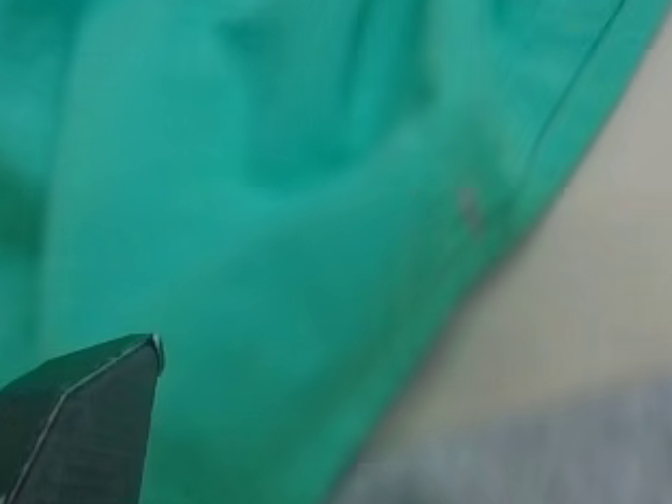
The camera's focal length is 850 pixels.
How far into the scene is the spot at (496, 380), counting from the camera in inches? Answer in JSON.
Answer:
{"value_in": 6.5}
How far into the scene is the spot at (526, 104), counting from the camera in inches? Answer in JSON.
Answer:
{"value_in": 7.6}
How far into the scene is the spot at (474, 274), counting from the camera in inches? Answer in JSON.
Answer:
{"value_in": 6.9}
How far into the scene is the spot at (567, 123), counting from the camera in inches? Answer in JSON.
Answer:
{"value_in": 7.5}
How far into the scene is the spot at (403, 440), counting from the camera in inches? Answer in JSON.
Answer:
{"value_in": 6.4}
